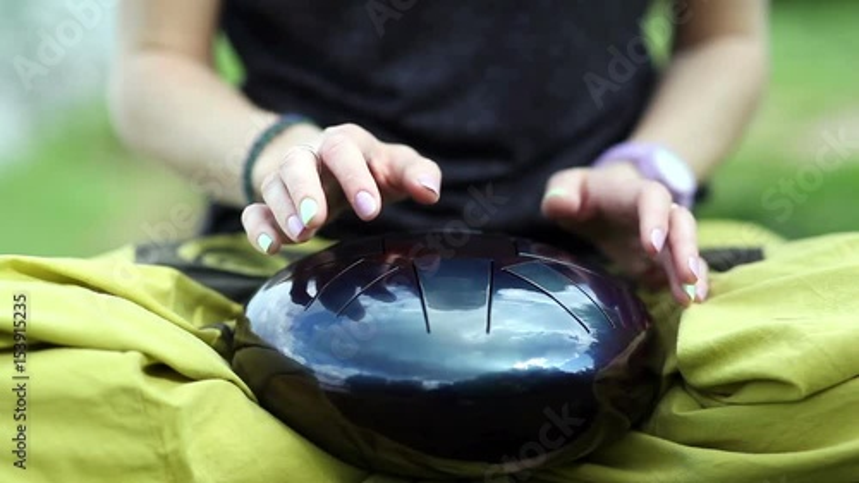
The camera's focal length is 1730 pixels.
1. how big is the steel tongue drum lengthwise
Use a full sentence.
Measured end to end, the steel tongue drum is approximately 21.3 cm.
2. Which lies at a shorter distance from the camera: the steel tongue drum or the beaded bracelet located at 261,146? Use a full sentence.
Looking at the steel tongue drum and the beaded bracelet located at 261,146, what sits nearer the lens is the steel tongue drum.
